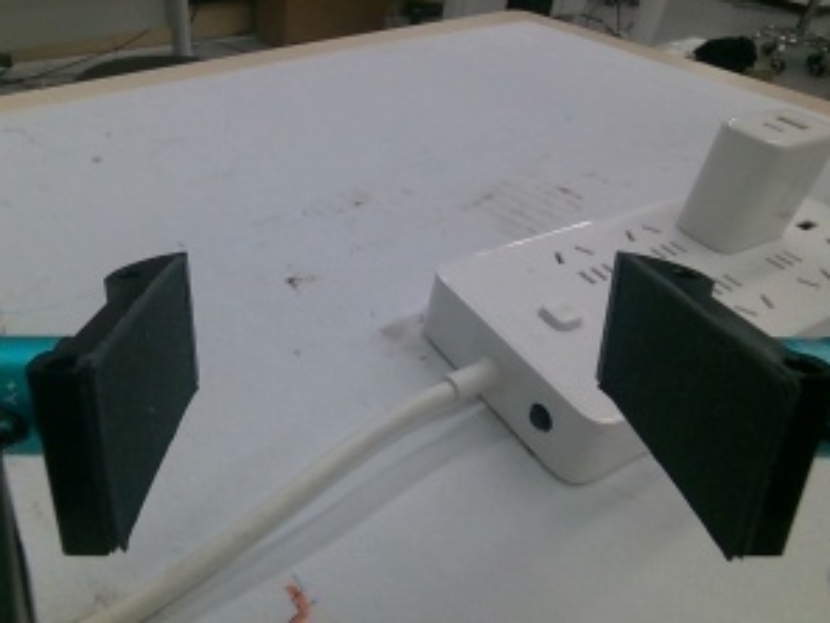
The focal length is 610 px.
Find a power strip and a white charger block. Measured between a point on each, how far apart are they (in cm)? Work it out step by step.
Power strip: at (822, 282), depth ≈ 24.3 cm
White charger block: at (775, 144), depth ≈ 23.0 cm
Offset in the image plane ≈ 6.0 cm
Depth offset = 24.3 - 23.0 = 1.3 cm
Distance = sqrt(offset in the image plane^2 + depth offset^2) = sqrt(6.0^2 + 1.3^2) = 6.1 cm
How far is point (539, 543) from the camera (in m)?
0.177
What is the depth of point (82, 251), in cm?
27.2
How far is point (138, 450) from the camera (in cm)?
8.2
